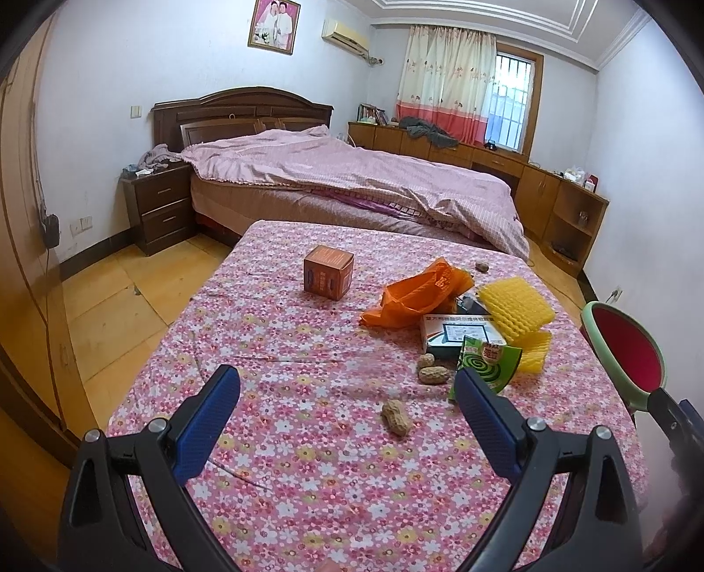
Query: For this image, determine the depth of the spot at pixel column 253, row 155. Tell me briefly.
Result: About 1.53 m.
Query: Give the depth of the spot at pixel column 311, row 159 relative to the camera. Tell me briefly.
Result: 1.57 m from the camera.
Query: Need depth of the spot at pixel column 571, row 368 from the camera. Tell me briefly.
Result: Estimated at 0.25 m.
